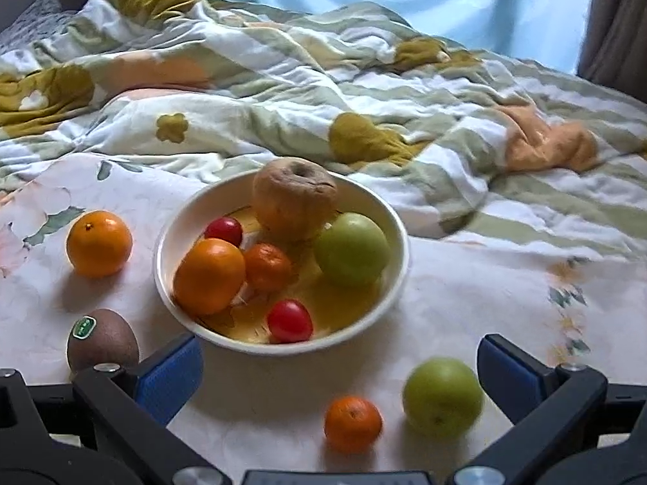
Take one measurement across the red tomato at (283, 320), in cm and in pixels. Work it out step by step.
True size ≈ 3.1 cm
Edges: (266, 320), (311, 320)
Apparent size = 311 - 266 = 45 px
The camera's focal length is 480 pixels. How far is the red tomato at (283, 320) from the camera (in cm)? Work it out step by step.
Distance = focal length * true size / apparent size = 480 * 3.1 / 45 = 33.1 cm
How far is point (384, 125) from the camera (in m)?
0.93
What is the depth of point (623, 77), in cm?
116.3
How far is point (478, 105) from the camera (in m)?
0.94
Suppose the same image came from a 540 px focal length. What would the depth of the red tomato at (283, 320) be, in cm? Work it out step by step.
Distance = focal length * true size / apparent size = 540 * 3.1 / 45 = 37.2 cm
